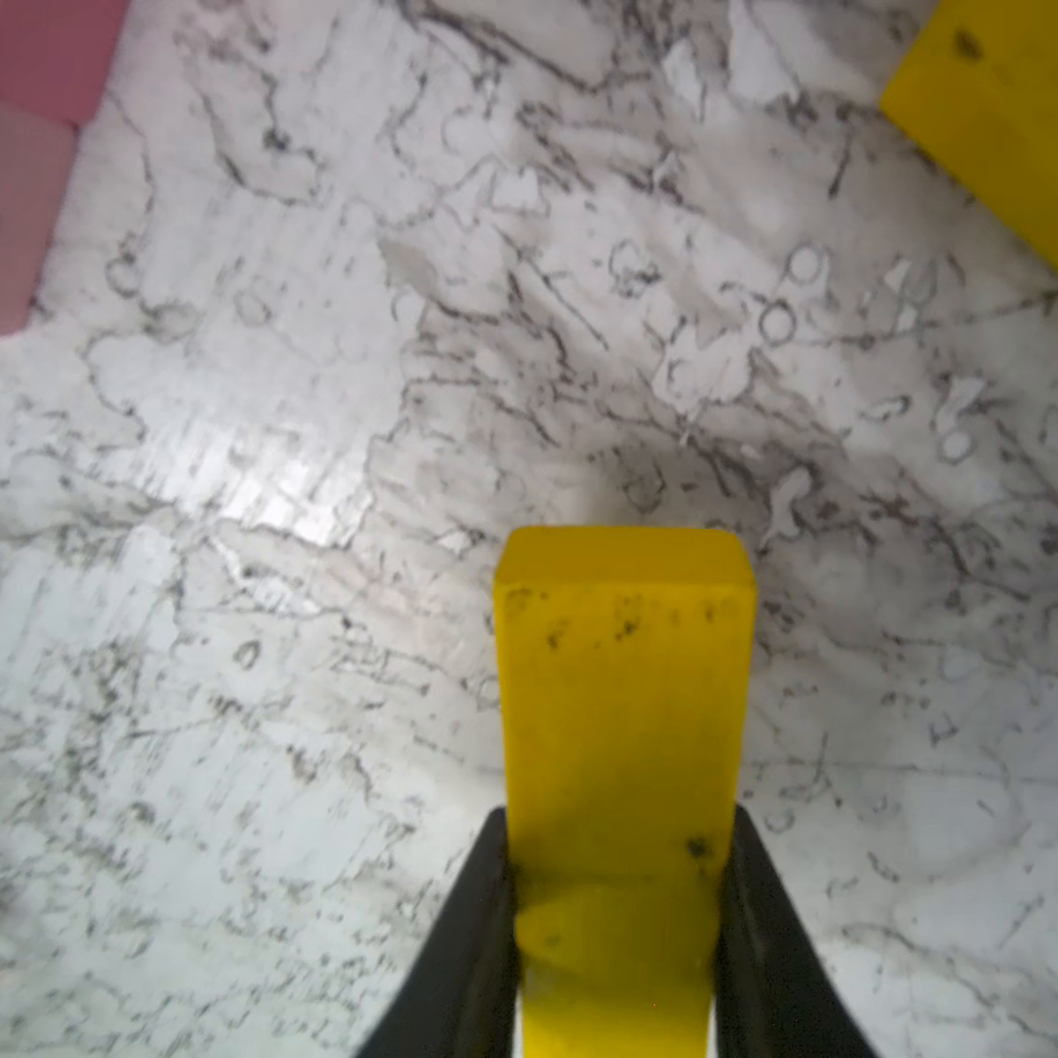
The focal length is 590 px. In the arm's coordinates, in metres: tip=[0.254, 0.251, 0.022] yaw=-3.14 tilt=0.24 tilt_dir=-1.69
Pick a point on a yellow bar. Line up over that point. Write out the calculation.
Yellow bar: at (622, 607)
Spot straight below the gripper: (622, 854)
Gap right in the picture ≈ -0.001 m
Gap up in the picture ≈ 0.046 m
Picture right, in the arm's axes = (cos(yaw), sin(yaw)) = (cos(-3.14), sin(-3.14)) = (-1.000, -0.002)
Picture up, in the arm's axes = (-sin(yaw), cos(yaw)) = (0.002, -1.000)
Move = gap right * picture right + gap up * picture up = -0.001 * (-1.000, -0.002) + 0.046 * (0.002, -1.000) = (0.001, -0.046) m
Goal = tip + move = (0.254, 0.251) + (0.001, -0.046) = (0.255, 0.205) m
Distance to move = sqrt(0.001^2 + (-0.046)^2) = 0.046 m
Lined up before moving (within 0.02 m)? 0.046 >= 0.02, so no
